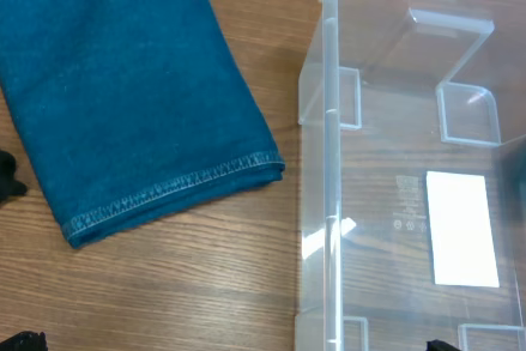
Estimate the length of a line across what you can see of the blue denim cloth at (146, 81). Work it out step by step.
True span: about 21.1 cm
Edges: (17, 130), (229, 51)
Apparent span = sqrt((229 - 17)^2 + (130 - 51)^2) = 226 px
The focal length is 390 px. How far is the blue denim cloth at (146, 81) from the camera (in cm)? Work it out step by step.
Distance = focal length * true span / apparent span = 390 * 21.1 / 226 = 36.4 cm
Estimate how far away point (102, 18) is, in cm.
36.3
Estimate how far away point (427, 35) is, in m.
0.383
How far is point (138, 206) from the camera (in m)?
0.333
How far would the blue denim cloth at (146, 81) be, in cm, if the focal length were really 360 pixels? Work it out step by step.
Distance = focal length * true span / apparent span = 360 * 21.1 / 226 = 33.6 cm
